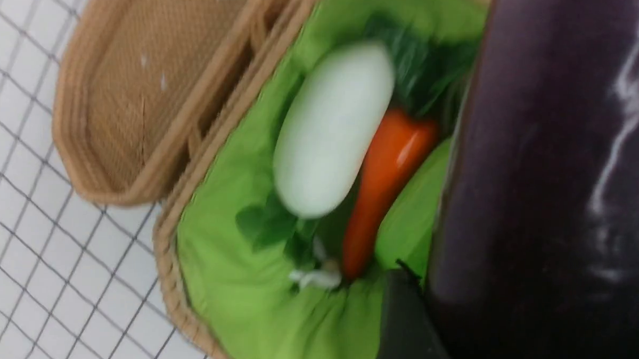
Question: Estimate the camera's range to point <131, 60>.
Answer: 394 millimeters.

Question: Please report the distance between the lens and point <600, 138>.
Answer: 75 millimeters.

Question: Depth-wise, which is further back, point <285, 185> or point <293, 8>?
Answer: Point <285, 185>.

Question: Determine whether point <108, 50> is positioned at a distance of less than 180 millimeters from the camera. Reply YES or NO.
Answer: NO.

